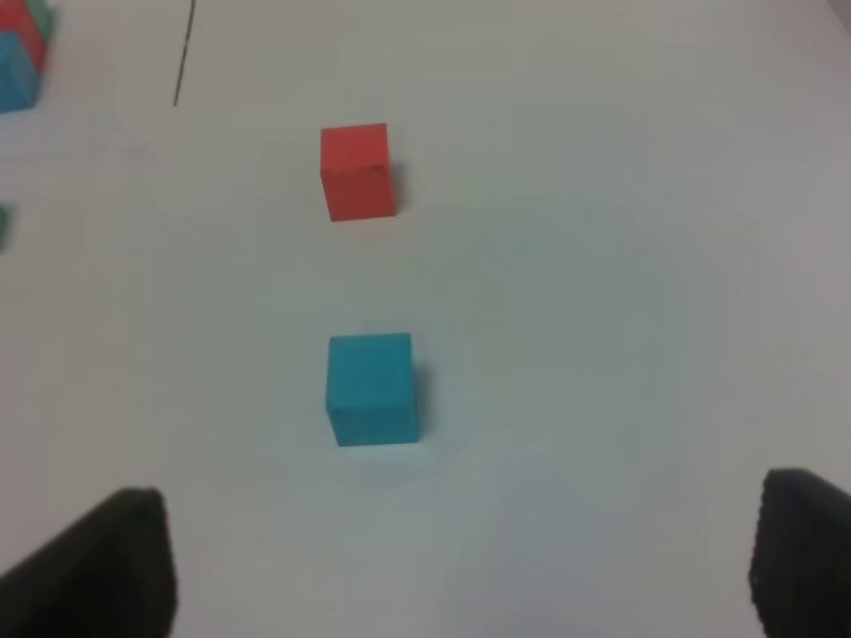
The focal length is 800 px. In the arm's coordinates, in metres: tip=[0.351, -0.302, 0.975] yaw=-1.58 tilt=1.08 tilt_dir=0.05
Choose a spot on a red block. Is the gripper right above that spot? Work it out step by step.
Red block: pixel (357, 172)
Going straight down, the gripper lands: below the image
Offset right in the image ≈ -0.059 m
Offset up in the image ≈ 0.300 m
Image right, in the arm's axes = (cos(yaw), sin(yaw)) = (cos(-1.58), sin(-1.58)) = (-0.009, -1.000)
Image up, in the arm's axes = (-sin(yaw), cos(yaw)) = (1.000, -0.009)
Move = offset right × image right + offset up × image up = -0.059 × (-0.009, -1.000) + 0.300 × (1.000, -0.009) = (0.301, 0.056) m
New position = tip + move = (0.351, -0.302) + (0.301, 0.056) = (0.652, -0.246) m
Distance to move = √(0.301² + 0.056²) = 0.306 m
Lined up (within 0.02 m)? 0.306 ≥ 0.02, so no
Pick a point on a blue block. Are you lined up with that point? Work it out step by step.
Blue block: pixel (374, 386)
Going straight down, the gripper lands: below the image
Offset right in the image ≈ -0.046 m
Offset up in the image ≈ 0.158 m
Image right, in the arm's axes = (cos(yaw), sin(yaw)) = (cos(-1.58), sin(-1.58)) = (-0.009, -1.000)
Image up, in the arm's axes = (-sin(yaw), cos(yaw)) = (1.000, -0.009)
Move = offset right × image right + offset up × image up = -0.046 × (-0.009, -1.000) + 0.158 × (1.000, -0.009) = (0.158, 0.045) m
New position = tip + move = (0.351, -0.302) + (0.158, 0.045) = (0.509, -0.257) m
Distance to move = √(0.158² + 0.045²) = 0.164 m
Lined up (within 0.02 m)? 0.164 ≥ 0.02, so no
